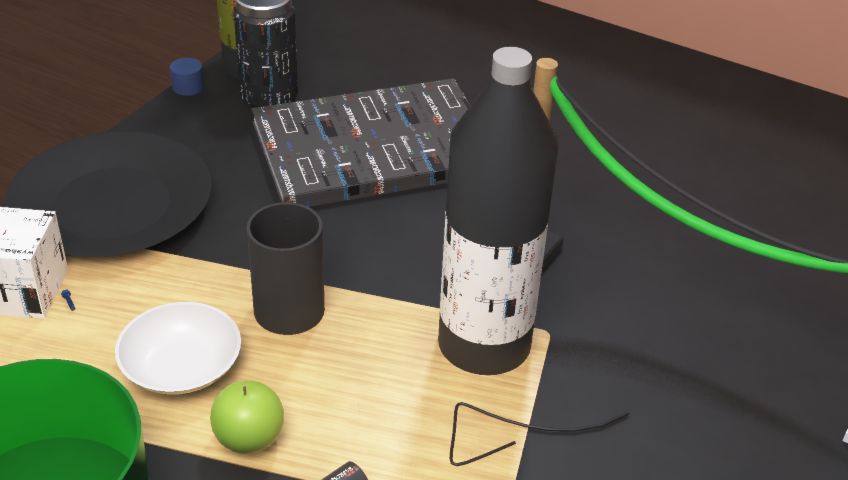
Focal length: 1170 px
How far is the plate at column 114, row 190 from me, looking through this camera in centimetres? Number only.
124
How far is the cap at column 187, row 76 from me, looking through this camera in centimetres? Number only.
138
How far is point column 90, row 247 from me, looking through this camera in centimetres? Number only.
116
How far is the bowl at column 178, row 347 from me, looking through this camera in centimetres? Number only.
107
